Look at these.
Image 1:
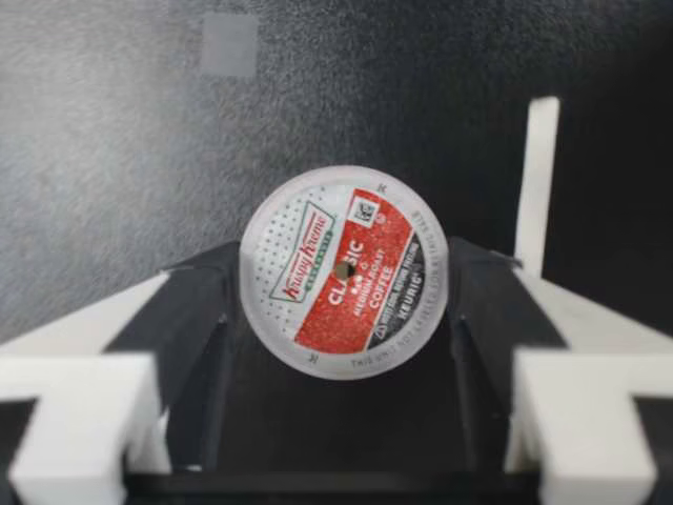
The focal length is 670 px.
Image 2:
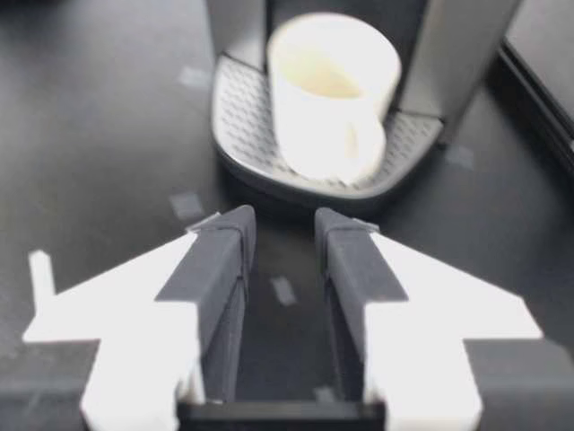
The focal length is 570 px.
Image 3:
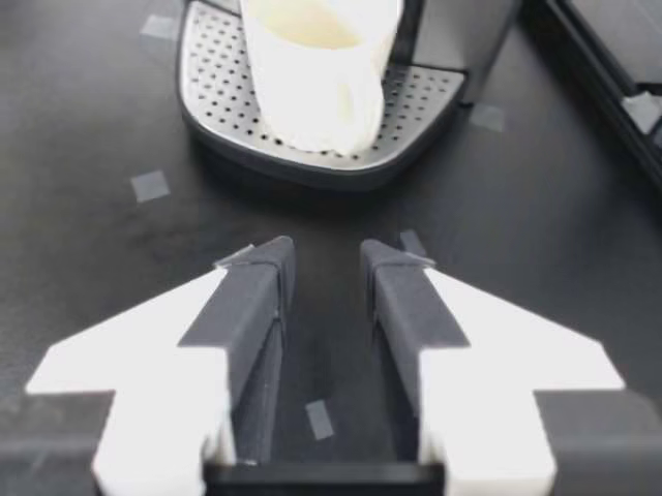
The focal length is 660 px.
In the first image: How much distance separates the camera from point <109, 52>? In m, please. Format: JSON {"estimate_m": 0.214}
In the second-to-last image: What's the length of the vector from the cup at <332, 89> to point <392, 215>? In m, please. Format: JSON {"estimate_m": 0.106}
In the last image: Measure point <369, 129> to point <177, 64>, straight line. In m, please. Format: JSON {"estimate_m": 0.148}
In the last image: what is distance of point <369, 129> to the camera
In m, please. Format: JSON {"estimate_m": 0.326}
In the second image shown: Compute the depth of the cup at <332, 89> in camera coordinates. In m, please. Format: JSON {"estimate_m": 0.395}
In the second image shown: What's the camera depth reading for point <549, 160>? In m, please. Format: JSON {"estimate_m": 0.470}
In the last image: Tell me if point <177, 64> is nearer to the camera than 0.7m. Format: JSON {"estimate": true}
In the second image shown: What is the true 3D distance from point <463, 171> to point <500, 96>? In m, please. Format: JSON {"estimate_m": 0.098}
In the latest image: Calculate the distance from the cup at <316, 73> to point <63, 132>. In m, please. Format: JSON {"estimate_m": 0.188}
